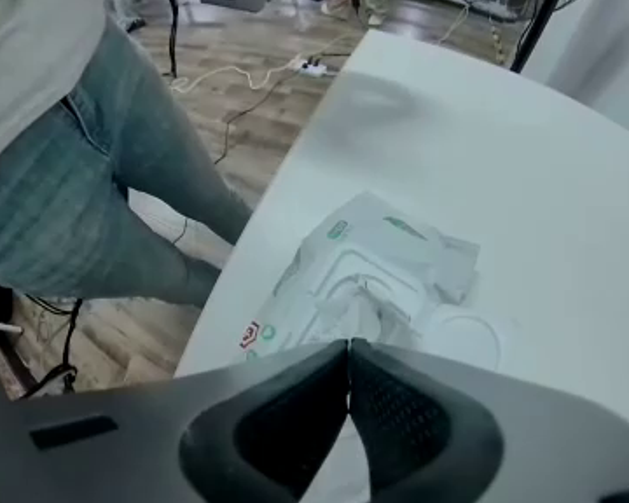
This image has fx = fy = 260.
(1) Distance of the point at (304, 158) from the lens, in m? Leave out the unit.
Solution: 0.218
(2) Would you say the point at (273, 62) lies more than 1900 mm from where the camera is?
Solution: No
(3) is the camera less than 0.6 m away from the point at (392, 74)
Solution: Yes
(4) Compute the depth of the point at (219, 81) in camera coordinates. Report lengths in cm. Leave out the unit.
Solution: 123.2
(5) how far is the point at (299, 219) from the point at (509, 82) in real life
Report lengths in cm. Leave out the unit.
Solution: 32.9
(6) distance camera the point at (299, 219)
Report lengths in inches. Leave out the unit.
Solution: 7.9
